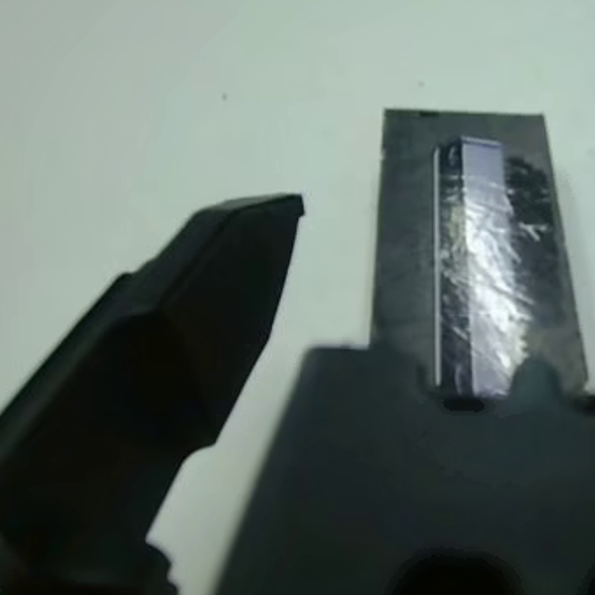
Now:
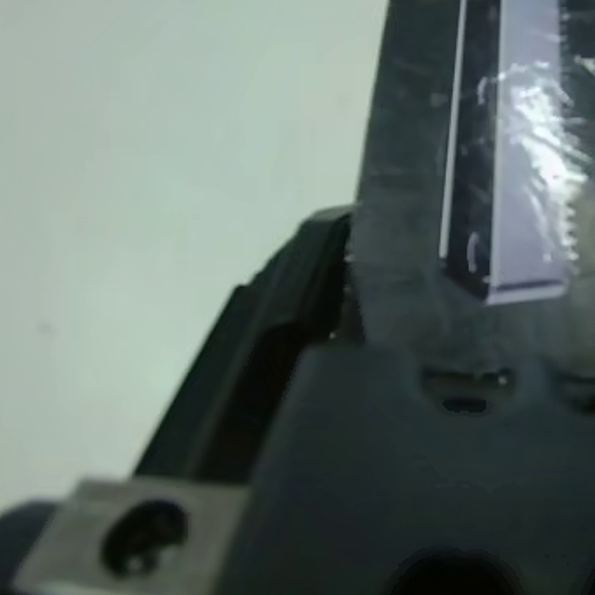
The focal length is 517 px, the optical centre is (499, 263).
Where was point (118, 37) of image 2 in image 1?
[143, 114]
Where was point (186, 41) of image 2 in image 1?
[213, 119]
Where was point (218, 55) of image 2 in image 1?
[245, 135]
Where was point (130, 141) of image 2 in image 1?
[165, 227]
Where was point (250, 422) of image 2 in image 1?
on the gripper
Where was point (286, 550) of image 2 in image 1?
on the gripper
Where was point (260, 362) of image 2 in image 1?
on the gripper
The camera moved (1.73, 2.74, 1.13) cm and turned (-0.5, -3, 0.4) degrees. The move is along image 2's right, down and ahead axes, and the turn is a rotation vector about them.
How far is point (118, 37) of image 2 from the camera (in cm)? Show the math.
In image 1: (143, 114)
Lens distortion: small
Without the rotation = (143, 114) rotated by (0.5, 3, -0.4) degrees = (180, 117)
Parallax in y = 117 - 37 = 80 px
Pixels from centre = 117 - 263 = -146 px
Depth = (focal length * move down - pixels from centre * move ahead) / parallax = (517 * 2.74 - (-146) * 1.13) / 80 = (1416.58 - (-164.98)) / 80 = 1581.56 / 80 = 19.8 cm
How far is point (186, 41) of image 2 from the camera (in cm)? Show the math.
In image 1: (213, 119)
Lens distortion: small
Without the rotation = (213, 119) rotated by (0.5, 3, -0.4) degrees = (246, 120)
Parallax in y = 120 - 41 = 79 px
Pixels from centre = 120 - 263 = -143 px
Depth = (focal length * move down - pixels from centre * move ahead) / parallax = (517 * 2.74 - (-143) * 1.13) / 79 = (1416.58 - (-161.59)) / 79 = 1578.17 / 79 = 20.0 cm
